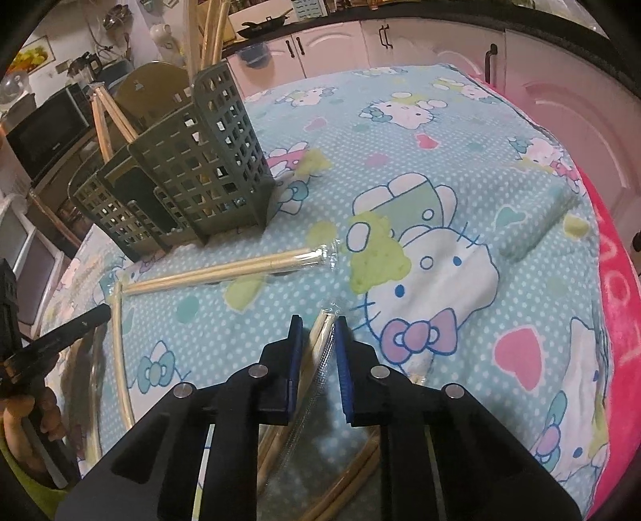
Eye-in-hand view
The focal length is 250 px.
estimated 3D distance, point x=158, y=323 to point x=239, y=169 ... 0.13 m
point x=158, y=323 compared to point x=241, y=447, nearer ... point x=241, y=447
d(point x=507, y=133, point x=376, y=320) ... 0.25 m
